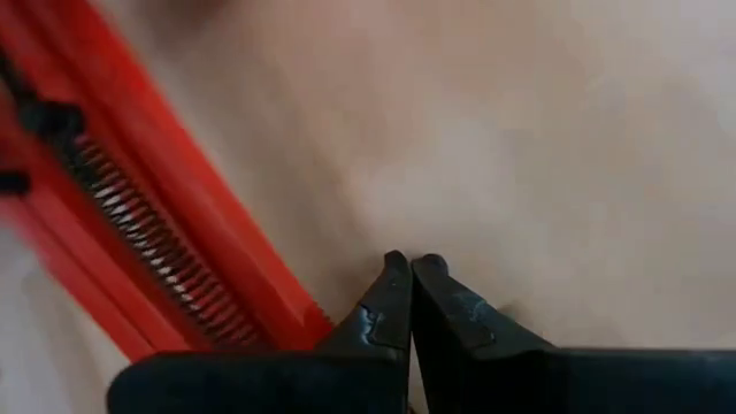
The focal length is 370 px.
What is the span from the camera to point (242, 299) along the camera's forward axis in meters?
0.107

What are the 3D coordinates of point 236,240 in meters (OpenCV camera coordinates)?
(-0.038, 0.009, 0.105)

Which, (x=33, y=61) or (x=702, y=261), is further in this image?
(x=33, y=61)

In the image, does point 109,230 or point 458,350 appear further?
point 109,230

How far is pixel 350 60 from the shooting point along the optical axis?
10.3 cm

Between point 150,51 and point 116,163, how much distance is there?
50mm

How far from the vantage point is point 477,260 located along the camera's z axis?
9.3 cm

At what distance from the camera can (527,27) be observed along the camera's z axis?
0.086m

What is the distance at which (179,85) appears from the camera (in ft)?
0.419

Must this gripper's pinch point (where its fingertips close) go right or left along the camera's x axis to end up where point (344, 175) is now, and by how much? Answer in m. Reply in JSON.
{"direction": "left", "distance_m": 0.018}

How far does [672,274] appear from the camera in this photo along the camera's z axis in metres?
0.074

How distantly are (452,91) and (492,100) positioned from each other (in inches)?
0.40

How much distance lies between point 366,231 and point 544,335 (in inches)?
2.02

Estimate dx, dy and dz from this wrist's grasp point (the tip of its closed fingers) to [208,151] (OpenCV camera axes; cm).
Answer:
(-6.6, -3.8, 1.6)

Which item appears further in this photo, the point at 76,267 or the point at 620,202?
the point at 76,267

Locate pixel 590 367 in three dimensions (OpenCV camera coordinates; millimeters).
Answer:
(20, 15, 34)

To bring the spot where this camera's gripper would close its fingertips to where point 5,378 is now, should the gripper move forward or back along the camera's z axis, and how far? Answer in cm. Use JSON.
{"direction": "forward", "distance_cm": 8.2}

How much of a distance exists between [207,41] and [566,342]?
0.135 m

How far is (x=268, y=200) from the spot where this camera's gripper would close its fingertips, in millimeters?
49

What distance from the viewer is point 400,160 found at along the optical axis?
3.95 inches

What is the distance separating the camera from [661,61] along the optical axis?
0.077 metres

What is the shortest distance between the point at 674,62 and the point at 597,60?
0.014 m

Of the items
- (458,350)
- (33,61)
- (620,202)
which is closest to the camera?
(458,350)

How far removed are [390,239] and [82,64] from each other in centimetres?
10.1

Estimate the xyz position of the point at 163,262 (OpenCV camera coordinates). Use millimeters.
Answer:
(-61, 16, 108)

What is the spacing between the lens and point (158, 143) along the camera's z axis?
0.346 feet

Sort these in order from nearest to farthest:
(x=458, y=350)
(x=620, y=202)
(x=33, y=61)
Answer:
(x=458, y=350), (x=620, y=202), (x=33, y=61)
